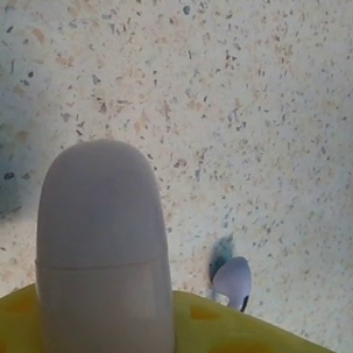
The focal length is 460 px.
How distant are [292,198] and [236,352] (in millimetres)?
157

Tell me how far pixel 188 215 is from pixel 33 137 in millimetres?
71

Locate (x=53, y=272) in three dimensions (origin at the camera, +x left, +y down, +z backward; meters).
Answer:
(0.017, 0.013, -0.063)

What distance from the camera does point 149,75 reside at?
14.2 cm

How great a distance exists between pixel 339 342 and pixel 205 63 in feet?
0.673

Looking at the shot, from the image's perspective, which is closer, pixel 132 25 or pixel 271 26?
pixel 132 25

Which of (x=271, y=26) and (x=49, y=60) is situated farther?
(x=271, y=26)

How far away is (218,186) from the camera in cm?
17.7

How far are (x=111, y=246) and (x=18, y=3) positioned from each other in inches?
2.87

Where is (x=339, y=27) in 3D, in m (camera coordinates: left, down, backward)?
(-0.082, -0.076, -0.239)

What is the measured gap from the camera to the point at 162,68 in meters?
0.146

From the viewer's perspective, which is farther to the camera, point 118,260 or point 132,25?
point 132,25

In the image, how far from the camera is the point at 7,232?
0.364ft

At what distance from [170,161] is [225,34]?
53mm

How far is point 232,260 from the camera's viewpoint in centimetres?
18.0

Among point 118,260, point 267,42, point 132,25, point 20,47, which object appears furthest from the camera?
point 267,42

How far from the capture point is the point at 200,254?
0.569 feet

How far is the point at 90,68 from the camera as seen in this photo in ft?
0.406

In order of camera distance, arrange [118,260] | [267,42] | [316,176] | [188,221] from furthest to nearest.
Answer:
1. [316,176]
2. [267,42]
3. [188,221]
4. [118,260]

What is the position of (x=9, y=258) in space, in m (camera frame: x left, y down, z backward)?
(0.043, 0.021, -0.112)

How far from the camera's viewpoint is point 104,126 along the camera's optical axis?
13.0 centimetres

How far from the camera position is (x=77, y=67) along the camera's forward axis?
4.74 inches

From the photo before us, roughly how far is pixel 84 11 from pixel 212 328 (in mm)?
88
